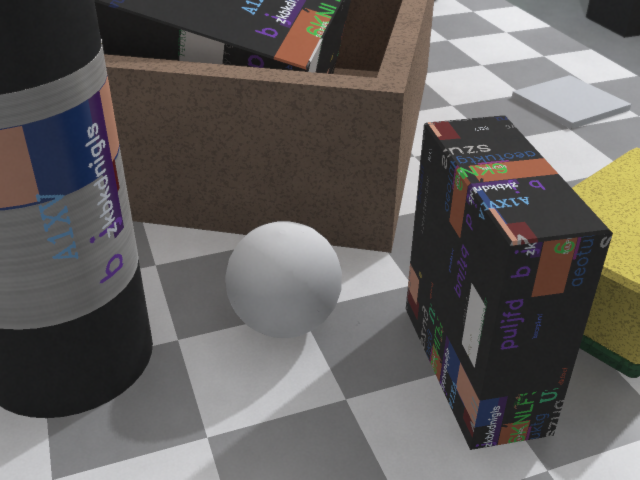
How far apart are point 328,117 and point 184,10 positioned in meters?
0.081

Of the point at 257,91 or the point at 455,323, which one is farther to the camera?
the point at 257,91

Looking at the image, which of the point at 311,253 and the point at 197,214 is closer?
the point at 311,253

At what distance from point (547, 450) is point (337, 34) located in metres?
0.223

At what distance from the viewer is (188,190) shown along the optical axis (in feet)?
1.062

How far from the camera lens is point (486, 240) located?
7.99 inches

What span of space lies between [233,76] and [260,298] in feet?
0.304

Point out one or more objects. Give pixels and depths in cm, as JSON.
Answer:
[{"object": "ball", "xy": [283, 279], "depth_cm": 25.1}, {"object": "tile", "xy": [571, 101], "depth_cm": 43.8}]

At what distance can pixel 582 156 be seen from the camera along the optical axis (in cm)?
39.3

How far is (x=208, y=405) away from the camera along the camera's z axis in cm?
25.1

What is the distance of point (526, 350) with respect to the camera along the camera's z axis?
0.699 feet

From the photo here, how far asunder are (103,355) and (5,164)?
0.077 metres

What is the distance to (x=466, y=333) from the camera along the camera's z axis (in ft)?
0.743

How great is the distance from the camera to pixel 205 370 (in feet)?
0.866

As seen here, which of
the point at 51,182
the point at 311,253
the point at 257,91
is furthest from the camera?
the point at 257,91

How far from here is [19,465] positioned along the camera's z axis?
230mm

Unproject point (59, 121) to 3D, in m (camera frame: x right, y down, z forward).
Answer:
(-0.068, -0.031, 0.193)

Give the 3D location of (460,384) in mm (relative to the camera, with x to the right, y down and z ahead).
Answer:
(45, 46, 237)
